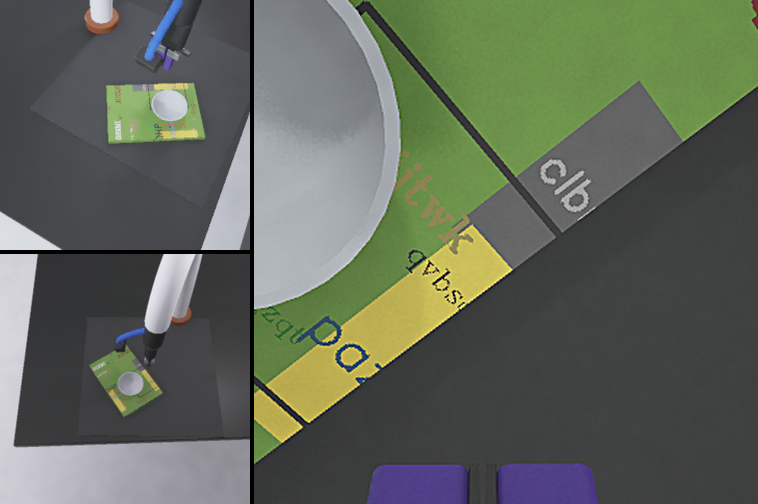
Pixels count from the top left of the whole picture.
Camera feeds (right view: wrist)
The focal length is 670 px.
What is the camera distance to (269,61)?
5.45 inches

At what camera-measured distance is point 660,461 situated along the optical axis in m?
0.21

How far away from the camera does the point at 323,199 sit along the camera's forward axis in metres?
0.15

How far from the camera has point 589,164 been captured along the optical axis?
15.7cm

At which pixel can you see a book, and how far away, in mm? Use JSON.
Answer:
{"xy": [479, 42], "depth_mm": 144}
